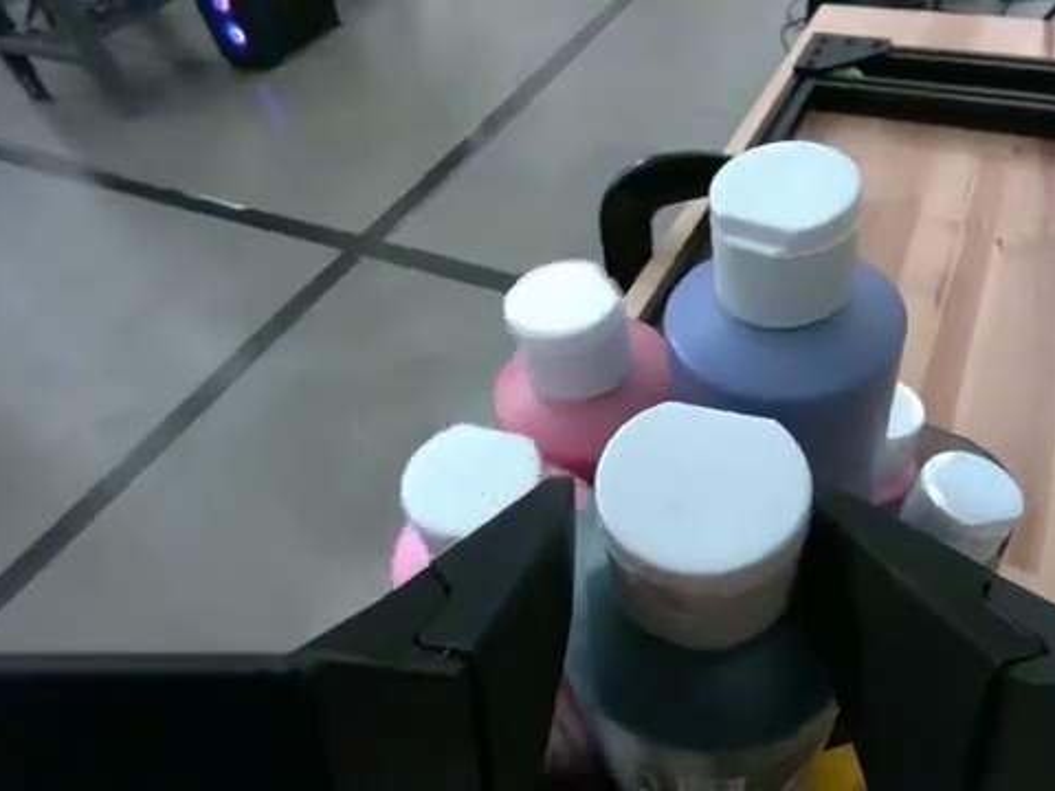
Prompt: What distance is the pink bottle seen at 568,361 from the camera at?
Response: Around 159 mm

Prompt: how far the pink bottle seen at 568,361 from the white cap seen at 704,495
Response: Around 73 mm

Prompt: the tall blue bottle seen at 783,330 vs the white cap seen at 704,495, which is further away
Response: The tall blue bottle

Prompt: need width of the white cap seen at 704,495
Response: Around 26 mm

